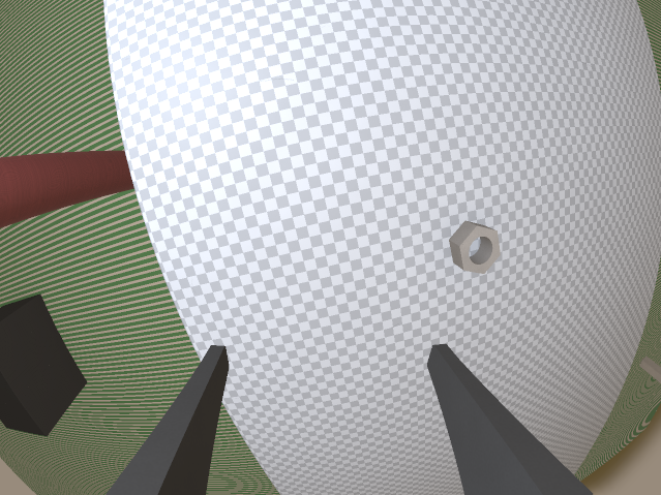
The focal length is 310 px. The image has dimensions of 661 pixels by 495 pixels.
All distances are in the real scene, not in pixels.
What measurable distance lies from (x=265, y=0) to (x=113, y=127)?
3.584ft

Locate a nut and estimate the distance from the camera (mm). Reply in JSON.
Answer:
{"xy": [483, 251], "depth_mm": 249}

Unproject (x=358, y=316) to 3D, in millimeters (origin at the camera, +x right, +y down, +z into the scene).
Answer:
(25, 60, 264)

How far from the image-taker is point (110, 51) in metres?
0.18

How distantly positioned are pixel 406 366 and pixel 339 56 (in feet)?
0.93

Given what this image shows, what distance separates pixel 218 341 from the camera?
0.848 feet

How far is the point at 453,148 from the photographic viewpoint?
9.06 inches

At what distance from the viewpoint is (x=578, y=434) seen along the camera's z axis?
40.9cm

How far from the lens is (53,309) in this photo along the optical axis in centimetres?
107.7

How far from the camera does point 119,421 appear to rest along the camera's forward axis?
4.273 ft

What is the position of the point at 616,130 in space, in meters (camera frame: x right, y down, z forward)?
(0.341, -0.139, 0.237)

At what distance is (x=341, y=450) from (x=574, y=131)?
44.2 cm

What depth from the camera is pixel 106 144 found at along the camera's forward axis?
3.022 ft

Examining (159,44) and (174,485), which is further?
(159,44)

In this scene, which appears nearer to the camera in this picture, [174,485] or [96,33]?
[174,485]

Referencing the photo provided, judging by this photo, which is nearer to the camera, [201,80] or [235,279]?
[201,80]

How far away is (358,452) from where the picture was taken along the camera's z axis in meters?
0.32

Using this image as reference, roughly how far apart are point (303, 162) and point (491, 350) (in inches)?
10.78
